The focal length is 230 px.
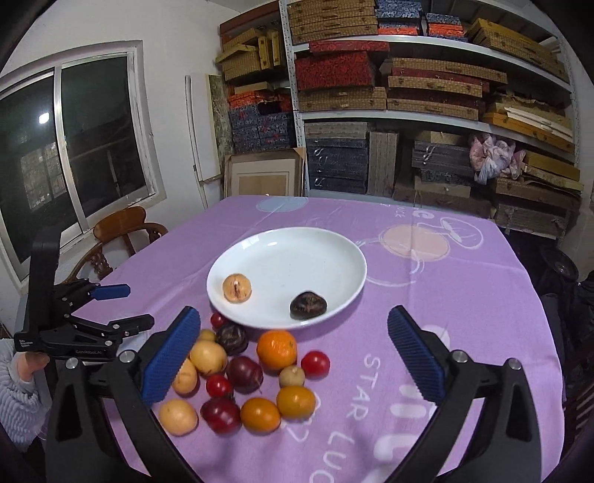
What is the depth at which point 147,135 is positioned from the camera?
1126 millimetres

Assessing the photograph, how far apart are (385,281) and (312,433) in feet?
0.873

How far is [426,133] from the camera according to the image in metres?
1.015

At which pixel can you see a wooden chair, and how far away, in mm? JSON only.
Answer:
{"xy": [123, 230], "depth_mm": 912}

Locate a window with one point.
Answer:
(74, 141)

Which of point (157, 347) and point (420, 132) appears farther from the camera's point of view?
point (420, 132)

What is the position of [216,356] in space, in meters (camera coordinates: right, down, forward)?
(-0.089, 0.130, 0.233)

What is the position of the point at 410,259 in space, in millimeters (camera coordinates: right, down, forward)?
(228, 28, 402)

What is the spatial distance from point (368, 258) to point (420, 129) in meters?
1.142

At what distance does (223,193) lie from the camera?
176.2 cm

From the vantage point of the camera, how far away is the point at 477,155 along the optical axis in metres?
0.851

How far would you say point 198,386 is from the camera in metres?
0.225

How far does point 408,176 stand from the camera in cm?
124.8

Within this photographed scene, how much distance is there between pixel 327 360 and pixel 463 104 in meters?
1.392

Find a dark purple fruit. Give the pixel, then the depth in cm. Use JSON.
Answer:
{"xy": [308, 305], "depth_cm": 29.6}

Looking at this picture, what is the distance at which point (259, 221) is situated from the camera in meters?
0.625

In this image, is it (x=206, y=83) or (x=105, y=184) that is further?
(x=206, y=83)

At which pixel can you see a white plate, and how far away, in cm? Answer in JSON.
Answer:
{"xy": [297, 253], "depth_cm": 44.9}

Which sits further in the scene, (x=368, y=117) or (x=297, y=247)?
(x=368, y=117)

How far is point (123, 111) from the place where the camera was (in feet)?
3.132

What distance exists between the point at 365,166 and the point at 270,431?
1.369 metres

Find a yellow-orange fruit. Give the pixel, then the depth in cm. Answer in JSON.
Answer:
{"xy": [237, 288], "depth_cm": 33.2}
